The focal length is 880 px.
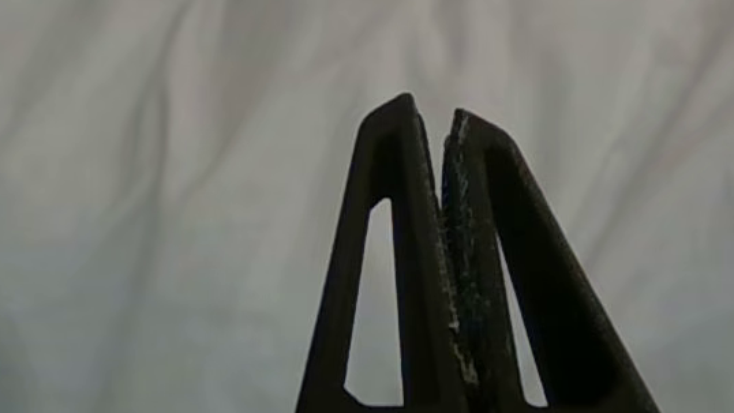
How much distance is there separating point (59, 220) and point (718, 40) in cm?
33.8

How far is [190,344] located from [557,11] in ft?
0.83

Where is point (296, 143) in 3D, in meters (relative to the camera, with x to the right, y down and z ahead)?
(-0.032, -0.029, 0.410)

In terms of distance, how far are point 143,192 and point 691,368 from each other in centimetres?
25.5

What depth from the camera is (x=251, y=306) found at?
0.38 metres

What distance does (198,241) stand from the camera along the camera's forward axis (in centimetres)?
39.2

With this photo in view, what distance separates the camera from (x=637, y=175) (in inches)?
15.65

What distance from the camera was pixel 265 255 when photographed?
0.39 meters

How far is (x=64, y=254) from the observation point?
408 mm

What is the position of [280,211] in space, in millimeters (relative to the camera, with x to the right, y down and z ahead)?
(-38, 2, 394)

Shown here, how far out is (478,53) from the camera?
0.44 metres

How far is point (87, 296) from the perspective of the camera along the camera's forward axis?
403 millimetres

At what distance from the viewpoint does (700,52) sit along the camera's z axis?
0.44 metres

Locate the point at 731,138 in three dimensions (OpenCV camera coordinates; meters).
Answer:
(0.165, -0.031, 0.393)

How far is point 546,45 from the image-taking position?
44.5cm

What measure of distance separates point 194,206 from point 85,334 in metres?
0.08
